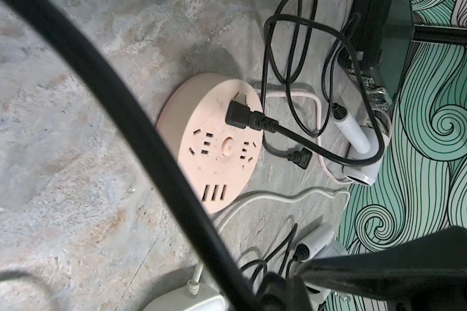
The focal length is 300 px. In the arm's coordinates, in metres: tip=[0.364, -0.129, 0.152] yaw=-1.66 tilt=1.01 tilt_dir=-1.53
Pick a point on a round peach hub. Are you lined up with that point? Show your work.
Round peach hub: pixel (213, 145)
Where the gripper would land if lowered straight down: (48, 163)
Offset right in the image ≈ 0.098 m
Offset up in the image ≈ -0.022 m (measured parallel to the ground, though from here the point appears above the landing spot)
Image right, in the arm's axes = (cos(yaw), sin(yaw)) = (cos(-1.66), sin(-1.66)) = (-0.089, -0.996)
Image up, in the arm's axes = (-sin(yaw), cos(yaw)) = (0.996, -0.089)
Move = offset right * image right + offset up * image up = 0.098 * (-0.089, -0.996) + (-0.022) * (0.996, -0.089) = (-0.031, -0.096) m
New position = tip + move = (0.364, -0.129) + (-0.031, -0.096) = (0.333, -0.225) m
Distance to move = sqrt((-0.031)^2 + (-0.096)^2) = 0.101 m
Lined up (within 0.02 m)? 0.101 >= 0.02, so no
